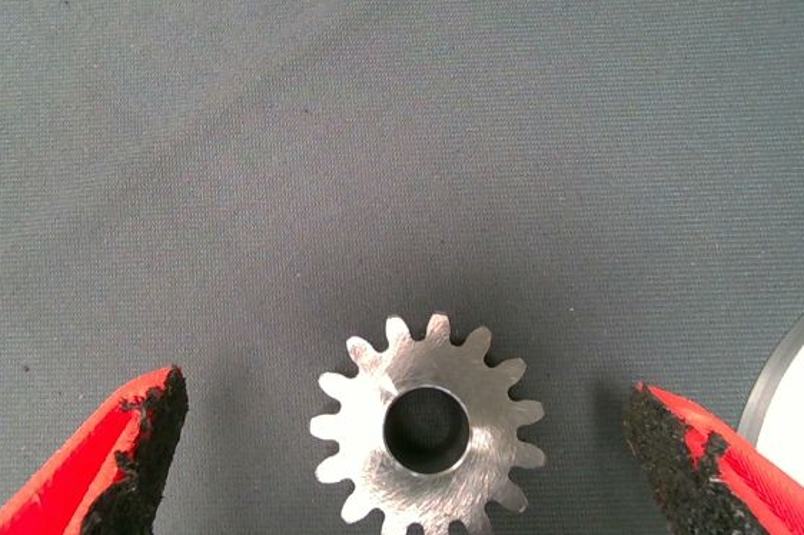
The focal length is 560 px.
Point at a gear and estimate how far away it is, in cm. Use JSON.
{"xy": [434, 499], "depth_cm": 10.9}
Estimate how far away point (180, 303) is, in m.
0.126
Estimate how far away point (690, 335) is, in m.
0.121
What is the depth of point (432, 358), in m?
0.115
